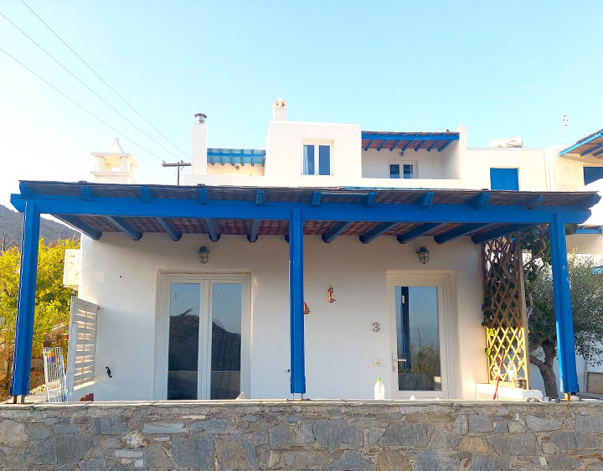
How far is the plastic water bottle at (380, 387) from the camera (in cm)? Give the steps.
Opposite edges: (379, 377), (379, 400)
Real size ~ 25.7 cm
Size in pixels = 400 - 377 = 23 px
Focal length ~ 550 px
Distance = focal length * real size / size in pixels = 550 * 25.7 / 23 = 614.6 cm
